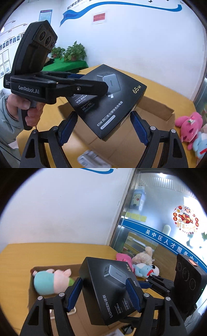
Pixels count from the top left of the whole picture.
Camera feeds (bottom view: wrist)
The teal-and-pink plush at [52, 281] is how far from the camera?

0.242 m

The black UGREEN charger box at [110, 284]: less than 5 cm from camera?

no

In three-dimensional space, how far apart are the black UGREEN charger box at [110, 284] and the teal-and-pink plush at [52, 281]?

0.253 m

